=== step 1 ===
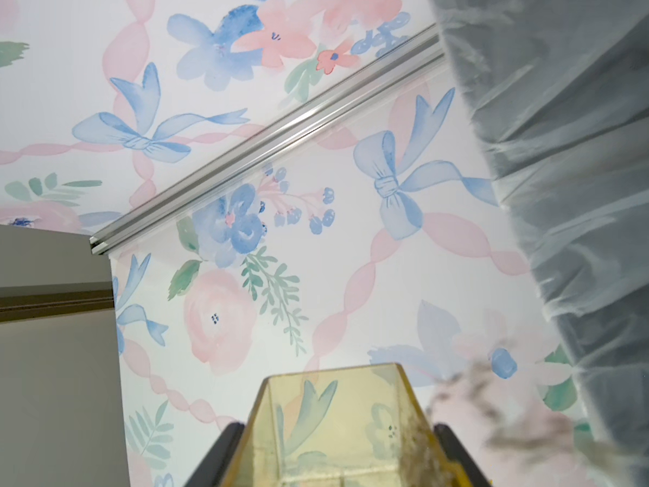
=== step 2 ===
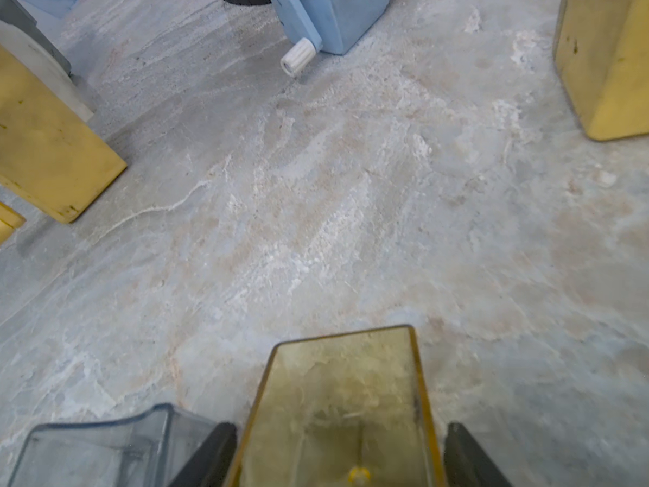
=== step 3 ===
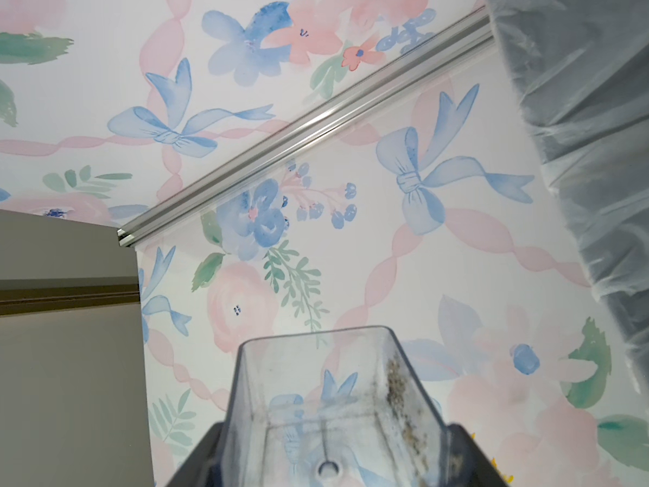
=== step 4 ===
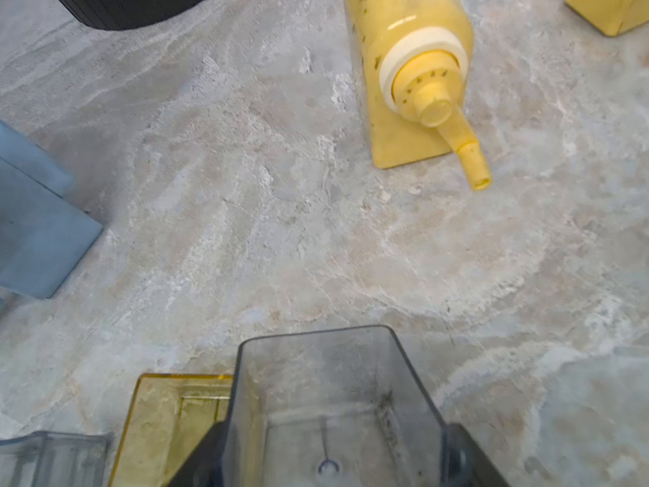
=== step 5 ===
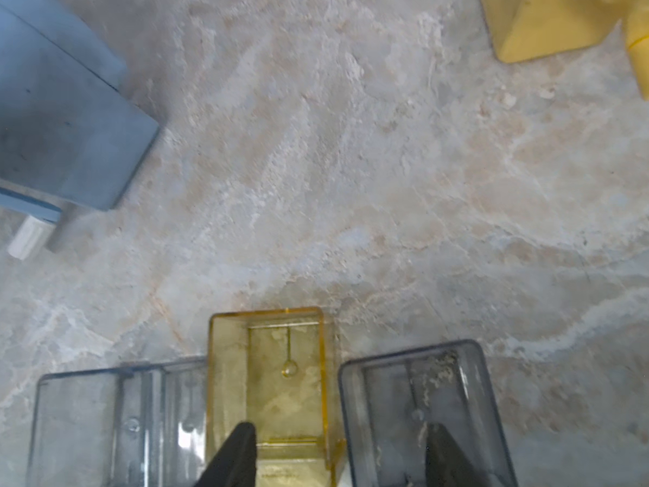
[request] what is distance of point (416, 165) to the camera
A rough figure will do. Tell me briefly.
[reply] Roughly 16 centimeters.
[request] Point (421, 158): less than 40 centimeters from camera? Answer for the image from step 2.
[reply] Yes.
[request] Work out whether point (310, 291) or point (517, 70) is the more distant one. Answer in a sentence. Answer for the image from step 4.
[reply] I think point (517, 70).
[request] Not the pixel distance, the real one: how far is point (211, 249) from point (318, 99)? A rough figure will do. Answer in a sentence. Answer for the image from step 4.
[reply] My estimate is 11 centimeters.
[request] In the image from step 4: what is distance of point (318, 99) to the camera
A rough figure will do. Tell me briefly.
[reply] Looks like 24 centimeters.
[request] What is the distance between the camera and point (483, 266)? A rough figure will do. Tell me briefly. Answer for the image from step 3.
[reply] Close to 43 centimeters.
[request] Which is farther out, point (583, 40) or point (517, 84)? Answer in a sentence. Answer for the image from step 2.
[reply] That's point (517, 84).
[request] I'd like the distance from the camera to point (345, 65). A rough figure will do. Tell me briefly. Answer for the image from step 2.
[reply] Somewhere near 22 centimeters.
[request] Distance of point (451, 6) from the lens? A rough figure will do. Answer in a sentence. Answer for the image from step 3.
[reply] I'd say 41 centimeters.
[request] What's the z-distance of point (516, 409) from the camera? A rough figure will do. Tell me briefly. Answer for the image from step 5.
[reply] Maybe 14 centimeters.
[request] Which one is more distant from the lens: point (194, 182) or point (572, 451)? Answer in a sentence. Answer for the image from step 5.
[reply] I think point (194, 182).
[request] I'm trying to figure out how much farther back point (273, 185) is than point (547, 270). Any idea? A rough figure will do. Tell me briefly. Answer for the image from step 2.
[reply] 7 centimeters farther.
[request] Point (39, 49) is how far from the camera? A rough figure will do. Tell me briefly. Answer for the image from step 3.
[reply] 35 centimeters from the camera.
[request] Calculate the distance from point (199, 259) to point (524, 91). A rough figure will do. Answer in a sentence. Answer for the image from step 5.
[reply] The distance is about 17 centimeters.
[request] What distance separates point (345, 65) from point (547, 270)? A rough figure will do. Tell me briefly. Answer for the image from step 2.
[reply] Somewhere around 16 centimeters.
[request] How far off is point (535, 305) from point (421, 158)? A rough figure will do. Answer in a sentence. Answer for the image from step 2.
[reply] My estimate is 8 centimeters.
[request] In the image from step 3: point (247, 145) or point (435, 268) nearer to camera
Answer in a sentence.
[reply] That would be point (435, 268).
